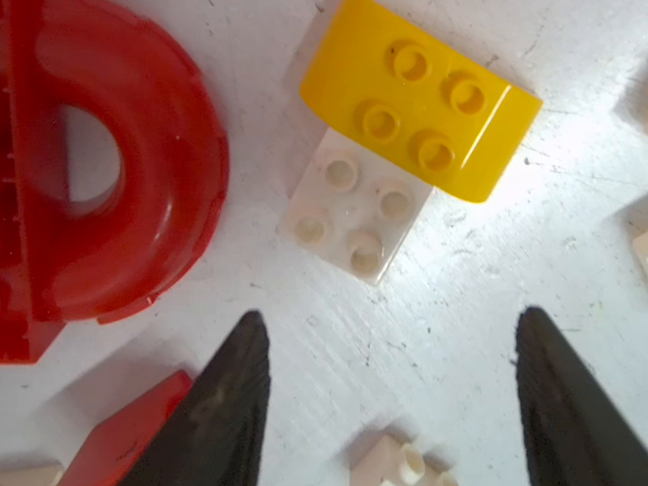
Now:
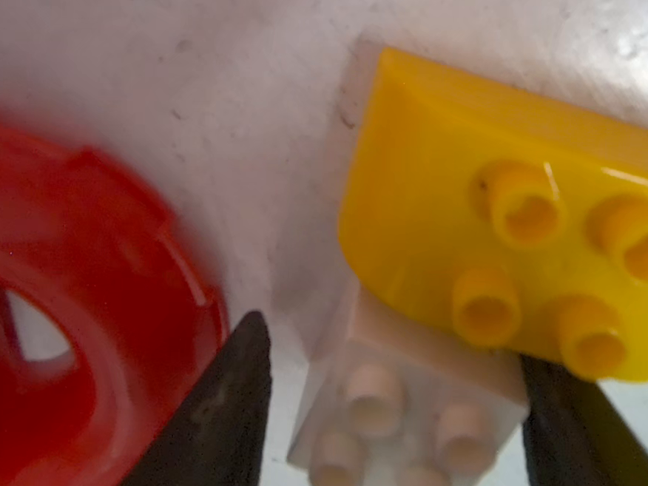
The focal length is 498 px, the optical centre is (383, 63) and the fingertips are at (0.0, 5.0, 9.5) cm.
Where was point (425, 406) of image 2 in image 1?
[371, 171]
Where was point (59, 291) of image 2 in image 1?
[123, 112]
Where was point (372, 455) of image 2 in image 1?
[336, 206]
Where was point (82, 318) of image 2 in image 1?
[138, 129]
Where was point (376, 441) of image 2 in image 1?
[340, 194]
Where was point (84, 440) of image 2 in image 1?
[122, 235]
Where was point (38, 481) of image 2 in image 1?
[81, 273]
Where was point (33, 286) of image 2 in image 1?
[106, 106]
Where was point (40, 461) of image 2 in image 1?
[79, 260]
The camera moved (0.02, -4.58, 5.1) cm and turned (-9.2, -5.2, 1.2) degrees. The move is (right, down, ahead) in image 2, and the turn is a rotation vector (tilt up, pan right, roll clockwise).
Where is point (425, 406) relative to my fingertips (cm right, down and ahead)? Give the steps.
Match in image 1: (371, 171)
Lens distortion: small
With the camera's turn undone = (371, 171) rotated by (9.2, 5.2, -1.2) degrees = (418, 89)
Shift in y = 89 - 406 = -317 px
Pixels from centre = 89 - 63 = 26 px
Depth = (focal length × move down - pixels from centre × move ahead) / shift = (498 × (-4.58) - 26 × 5.1) / (-317) = (-2280.84 - 132.6) / (-317) = -2413.44 / (-317) = 7.6 cm
Right of the camera ≈ 0.6 cm
Down from the camera ≈ 4.9 cm
From the fingertips = (right, down, depth) - fingertips = (0.6, 4.9, 7.6) - (0.0, 5.0, 9.5) = (0.6, -0.1, -1.9) cm
Between the fingers? yes
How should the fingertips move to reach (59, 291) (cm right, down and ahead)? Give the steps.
Match in image 1: (123, 112)
Lens distortion: small
With the camera's turn undone = (123, 112) rotated by (9.2, 5.2, -1.2) degrees = (179, 36)
Shift in y = 36 - 291 = -255 px
Pixels from centre = 36 - 63 = -27 px
Depth = (focal length × move down - pixels from centre × move ahead) / shift = (498 × (-4.58) - (-27) × 5.1) / (-255) = (-2280.84 - (-137.7)) / (-255) = -2143.14 / (-255) = 8.4 cm
Right of the camera ≈ -5.5 cm
Down from the camera ≈ 3.6 cm
From the fingertips = (right, down, depth) - fingertips = (-5.5, 3.6, 8.4) - (0.0, 5.0, 9.5) = (-5.5, -1.4, -1.1) cm
Between the fingers? no
